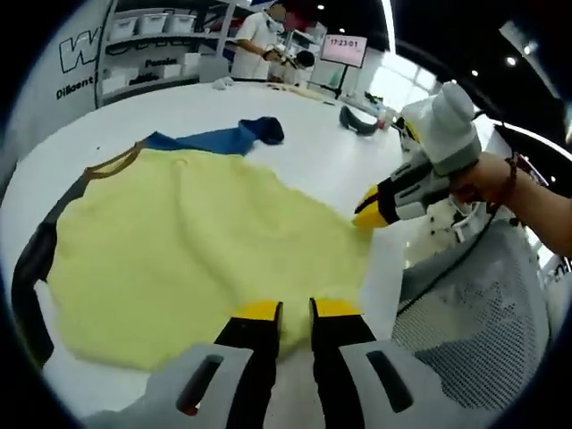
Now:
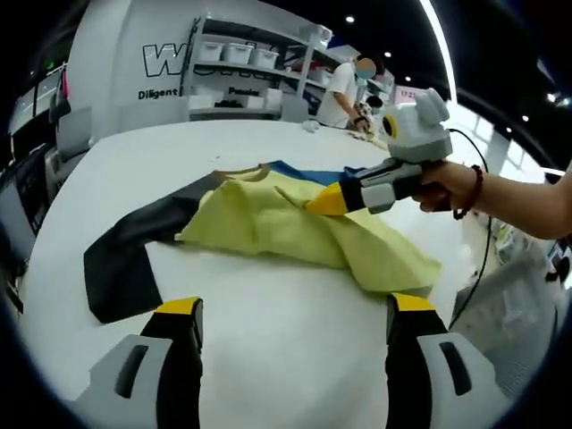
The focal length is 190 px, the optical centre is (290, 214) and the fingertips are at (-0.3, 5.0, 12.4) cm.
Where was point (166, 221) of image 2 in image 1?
[39, 256]
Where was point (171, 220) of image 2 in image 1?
[41, 254]
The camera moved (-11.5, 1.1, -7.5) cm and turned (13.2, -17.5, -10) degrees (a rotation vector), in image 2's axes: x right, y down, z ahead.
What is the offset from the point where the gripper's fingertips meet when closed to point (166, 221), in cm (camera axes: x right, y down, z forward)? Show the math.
Match in image 1: (39, 256)
Lens distortion: too large to triangulate
Depth ≈ 21.1 cm
Right of the camera ≈ -16.2 cm
Down from the camera ≈ 0.9 cm
From the fingertips = (right, down, depth) − fingertips = (-16.2, 0.9, 21.1) − (-0.3, 5.0, 12.4) = (-15.9, -4.1, 8.7) cm
Between the fingers? no
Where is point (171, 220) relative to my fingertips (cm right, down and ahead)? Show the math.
Match in image 1: (41, 254)
Lens distortion: too large to triangulate
Depth ≈ 21.4 cm
Right of the camera ≈ -15.6 cm
Down from the camera ≈ 0.8 cm
From the fingertips = (right, down, depth) − fingertips = (-15.6, 0.8, 21.4) − (-0.3, 5.0, 12.4) = (-15.3, -4.2, 9.0) cm
Between the fingers? no
